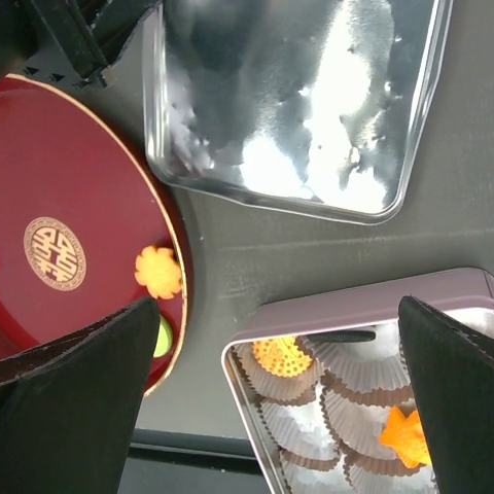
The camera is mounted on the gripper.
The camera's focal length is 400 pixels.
Q1. From the camera's view, which side of the yellow-orange cookie at column 278, row 355 faces away from the tin lid at column 60, row 208, right or left, so a sideways reach there won't hit the tin lid at column 60, row 208?
A1. right

Q2. Was the camera aimed too far right to have the tin lid at column 60, row 208 centred?
A2. yes

